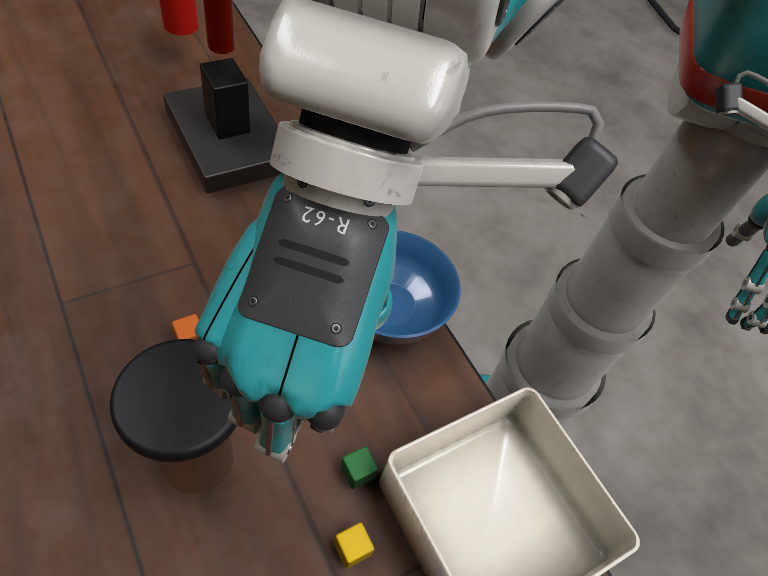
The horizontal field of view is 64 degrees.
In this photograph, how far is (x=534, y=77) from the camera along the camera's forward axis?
7.629 ft

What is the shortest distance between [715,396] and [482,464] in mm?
1358

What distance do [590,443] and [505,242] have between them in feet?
2.059

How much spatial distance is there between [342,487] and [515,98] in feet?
6.589

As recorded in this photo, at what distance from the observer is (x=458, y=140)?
2052 mm

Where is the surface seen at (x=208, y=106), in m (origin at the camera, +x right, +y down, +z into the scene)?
(-0.185, -0.192, 0.647)

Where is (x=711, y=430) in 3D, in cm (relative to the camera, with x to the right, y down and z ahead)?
(82.7, 36.0, 154.7)

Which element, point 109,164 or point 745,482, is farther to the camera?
point 745,482

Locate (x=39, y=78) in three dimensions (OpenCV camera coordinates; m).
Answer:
(-0.397, -0.241, 0.706)

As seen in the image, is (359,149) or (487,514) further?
(487,514)

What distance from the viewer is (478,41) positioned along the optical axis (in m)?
0.155

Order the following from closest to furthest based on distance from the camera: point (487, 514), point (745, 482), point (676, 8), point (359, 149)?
1. point (359, 149)
2. point (487, 514)
3. point (745, 482)
4. point (676, 8)

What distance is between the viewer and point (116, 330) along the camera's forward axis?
21.12 inches

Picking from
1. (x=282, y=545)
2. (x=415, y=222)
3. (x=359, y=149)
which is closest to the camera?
(x=359, y=149)

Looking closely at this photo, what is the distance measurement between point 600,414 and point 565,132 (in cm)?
107.5

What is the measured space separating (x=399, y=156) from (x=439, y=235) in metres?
1.638

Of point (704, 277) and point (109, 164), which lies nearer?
point (109, 164)

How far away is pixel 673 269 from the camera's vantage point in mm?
664

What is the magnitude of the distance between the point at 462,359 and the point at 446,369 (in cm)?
2.0

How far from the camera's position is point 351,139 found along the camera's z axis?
16.4cm

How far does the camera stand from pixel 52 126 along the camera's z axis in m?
0.665

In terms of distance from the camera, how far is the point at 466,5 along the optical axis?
0.145 meters

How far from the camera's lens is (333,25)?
0.511 feet
